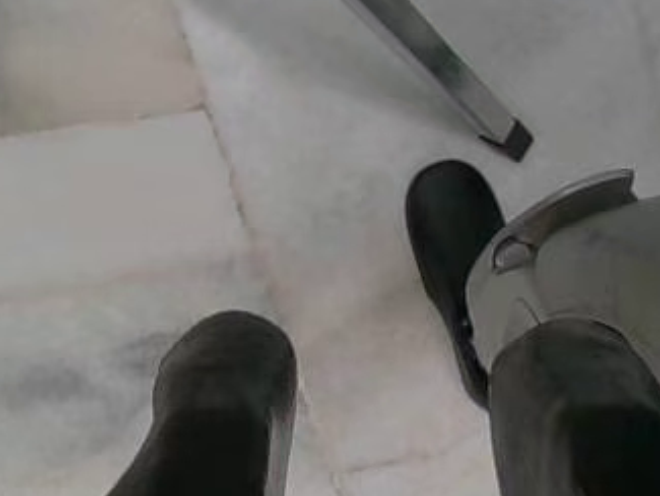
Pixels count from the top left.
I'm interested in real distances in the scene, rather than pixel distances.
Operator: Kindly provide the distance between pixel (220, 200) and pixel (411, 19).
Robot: approx. 22.3 cm
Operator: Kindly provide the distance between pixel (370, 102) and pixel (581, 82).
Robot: approx. 14.5 cm
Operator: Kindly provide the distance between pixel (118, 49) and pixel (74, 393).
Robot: approx. 24.5 cm
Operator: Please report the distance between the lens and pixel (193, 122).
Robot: approx. 57.2 cm
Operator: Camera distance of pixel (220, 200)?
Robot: approx. 57.6 cm
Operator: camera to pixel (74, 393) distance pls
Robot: approx. 58.8 cm
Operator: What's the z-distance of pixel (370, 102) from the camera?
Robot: approx. 56.8 cm
